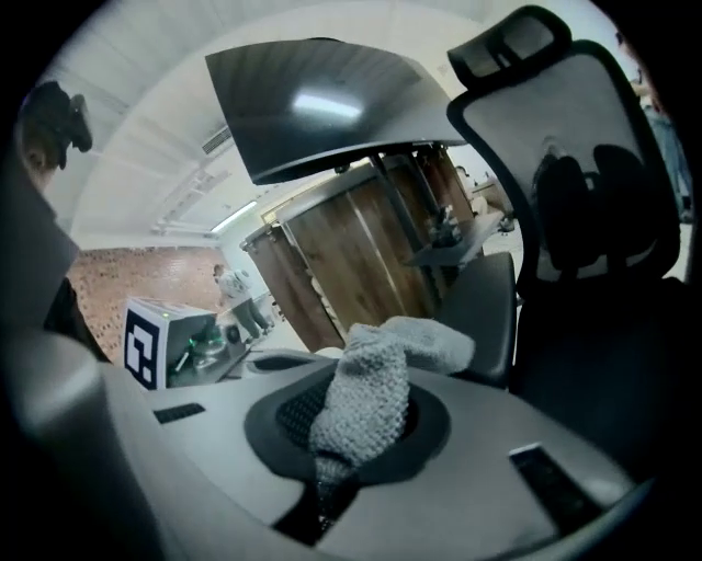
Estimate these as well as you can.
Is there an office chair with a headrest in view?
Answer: Yes, there is an office chair with a headrest on the right.
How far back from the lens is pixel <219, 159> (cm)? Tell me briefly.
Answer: The depth is 161.3cm.
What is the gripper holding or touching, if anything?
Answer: A grey, textured piece of fabric.
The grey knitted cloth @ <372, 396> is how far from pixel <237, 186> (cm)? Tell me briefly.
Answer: Approximately 371.3cm.
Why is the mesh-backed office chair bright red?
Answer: It isn't red; it's black.
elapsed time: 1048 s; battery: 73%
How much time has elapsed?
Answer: The elapsed time is 1048 s.
